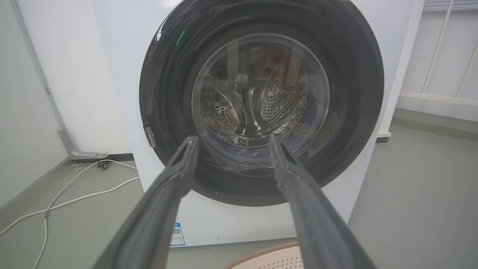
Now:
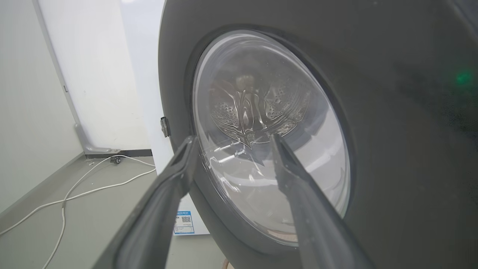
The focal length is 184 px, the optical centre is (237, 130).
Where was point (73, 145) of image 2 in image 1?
[58, 150]
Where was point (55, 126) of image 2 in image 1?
[36, 130]
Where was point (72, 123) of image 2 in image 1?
[55, 127]
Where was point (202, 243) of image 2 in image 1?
[194, 254]
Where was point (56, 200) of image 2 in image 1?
[39, 209]
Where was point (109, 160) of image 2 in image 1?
[97, 165]
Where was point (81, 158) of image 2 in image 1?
[67, 163]
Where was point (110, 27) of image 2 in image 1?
[93, 24]
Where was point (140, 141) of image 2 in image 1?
[127, 144]
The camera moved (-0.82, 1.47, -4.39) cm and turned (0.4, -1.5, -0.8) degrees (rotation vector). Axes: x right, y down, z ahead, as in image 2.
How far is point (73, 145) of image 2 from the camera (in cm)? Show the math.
In image 1: (58, 150)
Lens distortion: too large to triangulate
Estimated depth ≈ 104.6 cm
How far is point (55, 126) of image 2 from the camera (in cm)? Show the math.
In image 1: (36, 130)
Lens distortion: too large to triangulate
Estimated depth ≈ 92.5 cm
